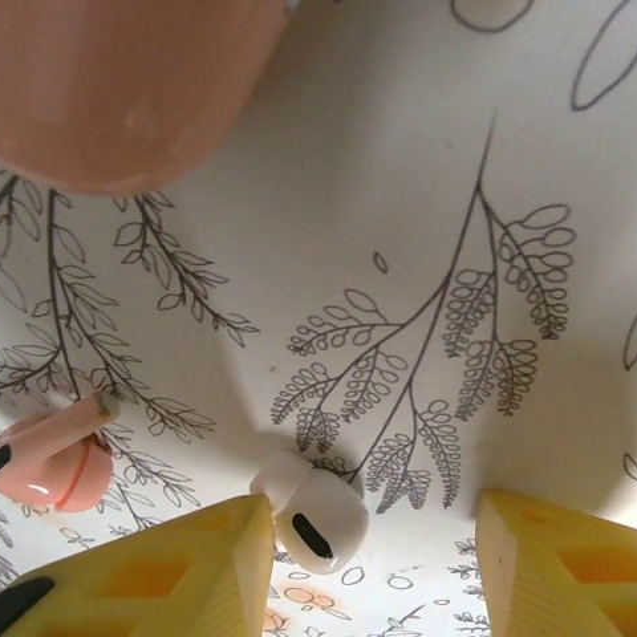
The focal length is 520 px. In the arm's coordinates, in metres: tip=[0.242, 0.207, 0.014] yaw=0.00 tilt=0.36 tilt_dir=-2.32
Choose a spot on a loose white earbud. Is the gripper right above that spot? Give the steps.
Loose white earbud: pixel (312, 516)
Going straight down, the gripper lands at: (375, 515)
Error right in the image ≈ -0.009 m
Error up in the image ≈ 0.005 m
Image right, in the arm's axes = (cos(yaw), sin(yaw)) = (cos(0.00), sin(0.00)) = (1.000, 0.000)
Image up, in the arm's axes = (-sin(yaw), cos(yaw)) = (0.000, 1.000)
Move = error right · image right + error up · image up = -0.009 · (1.000, 0.000) + 0.005 · (0.000, 1.000) = (-0.009, 0.005) m
Goal = tip + move = (0.242, 0.207) + (-0.009, 0.005) = (0.233, 0.212) m
Length of the move = √((-0.009)² + 0.005²) = 0.010 m
Lined up (within 0.02 m)? 0.010 < 0.02, so yes
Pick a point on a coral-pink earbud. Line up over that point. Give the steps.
Coral-pink earbud: pixel (48, 458)
Going straight down, the gripper lands at: (375, 515)
Error right in the image ≈ -0.058 m
Error up in the image ≈ 0.009 m
Image right, in the arm's axes = (cos(yaw), sin(yaw)) = (cos(0.00), sin(0.00)) = (1.000, 0.000)
Image up, in the arm's axes = (-sin(yaw), cos(yaw)) = (0.000, 1.000)
Move = error right · image right + error up · image up = -0.058 · (1.000, 0.000) + 0.009 · (0.000, 1.000) = (-0.058, 0.009) m
Goal = tip + move = (0.242, 0.207) + (-0.058, 0.009) = (0.184, 0.216) m
Length of the move = √((-0.058)² + 0.009²) = 0.059 m
Lined up already (within 0.02 m)? 0.059 ≥ 0.02, so no
